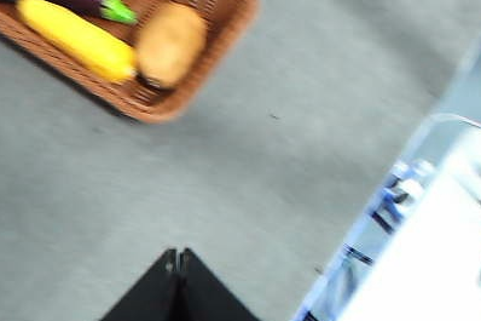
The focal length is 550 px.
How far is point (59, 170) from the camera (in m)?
0.524
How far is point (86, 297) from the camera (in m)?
0.476
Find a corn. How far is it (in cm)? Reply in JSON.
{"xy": [109, 57], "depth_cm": 52.7}
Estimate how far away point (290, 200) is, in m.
0.532
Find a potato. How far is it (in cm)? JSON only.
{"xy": [173, 36], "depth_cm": 52.8}
